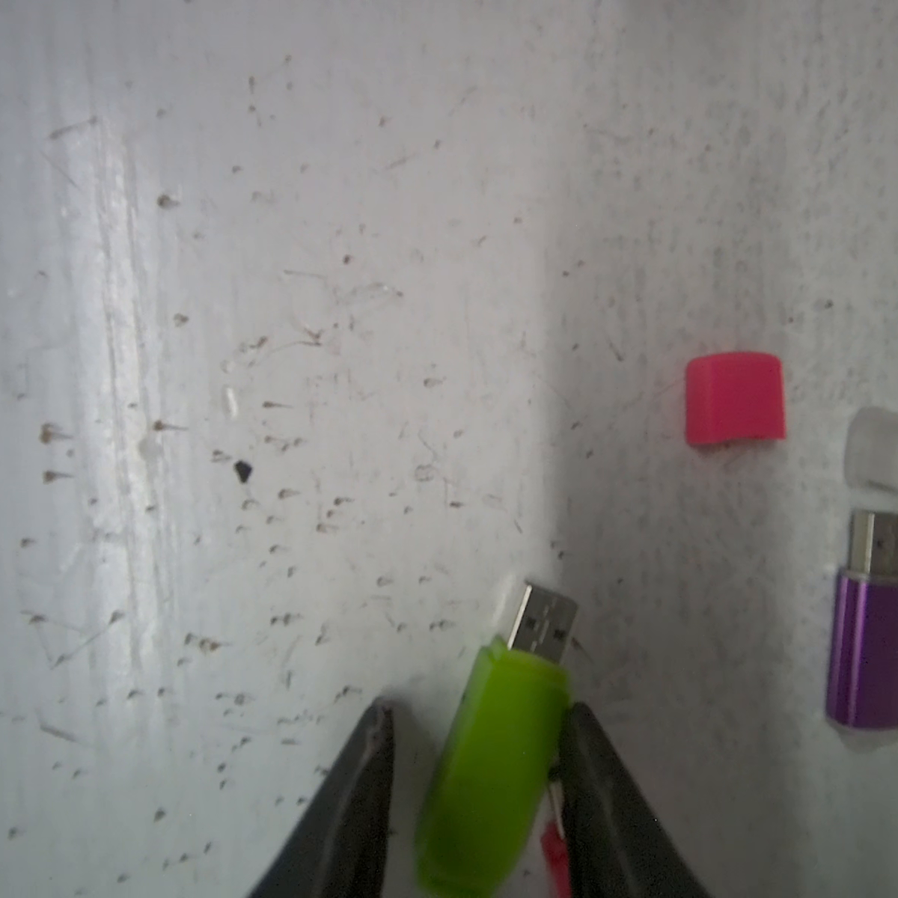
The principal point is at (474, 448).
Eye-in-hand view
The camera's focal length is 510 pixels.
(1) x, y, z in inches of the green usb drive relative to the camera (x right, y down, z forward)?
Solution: (0.2, 2.1, 3.6)
